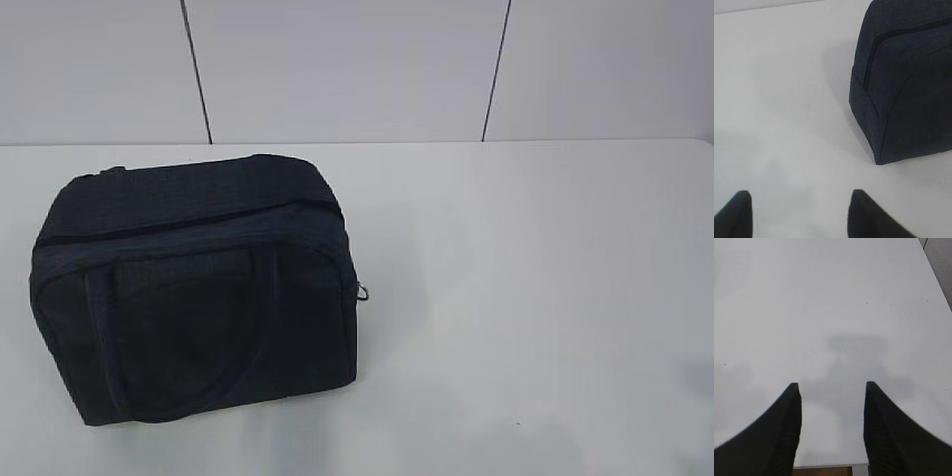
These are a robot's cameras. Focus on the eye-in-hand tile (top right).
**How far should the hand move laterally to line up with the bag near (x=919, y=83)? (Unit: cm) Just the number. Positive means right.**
+9

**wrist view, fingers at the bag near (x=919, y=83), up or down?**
up

